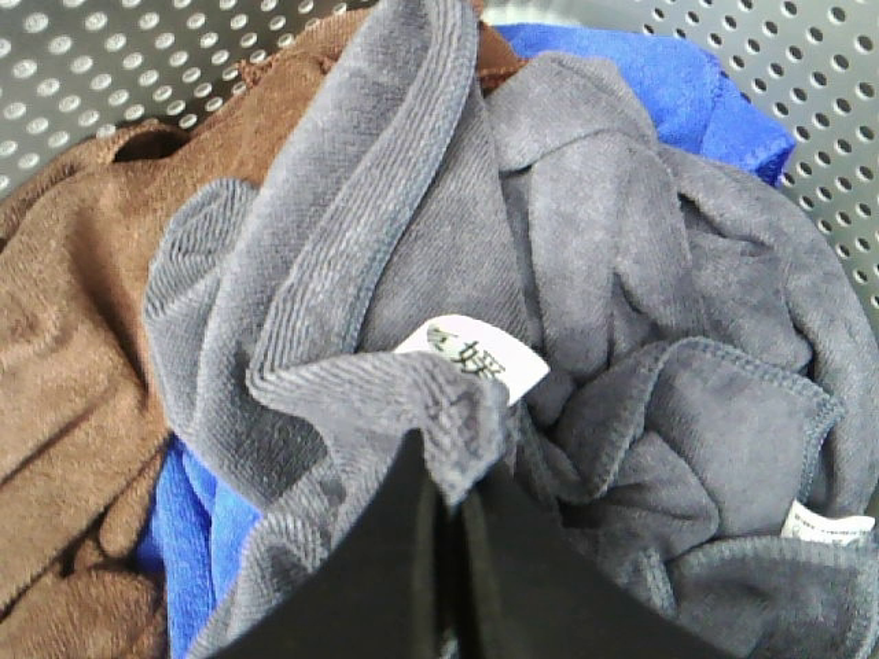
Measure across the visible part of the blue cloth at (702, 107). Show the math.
Actual size ~ 8.8 cm
Edges: (566, 26), (786, 157)
Apparent size = sqrt((786 - 566)**2 + (157 - 26)**2) = 256 px
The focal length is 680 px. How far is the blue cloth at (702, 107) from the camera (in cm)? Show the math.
Depth = focal length * actual size / apparent size = 680 * 8.8 / 256 = 23.4 cm
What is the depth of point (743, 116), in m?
0.23
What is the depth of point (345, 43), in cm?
21.3
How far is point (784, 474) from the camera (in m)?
0.21
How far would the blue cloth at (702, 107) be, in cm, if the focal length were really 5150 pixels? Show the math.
Depth = focal length * actual size / apparent size = 5150 * 8.8 / 256 = 177.0 cm
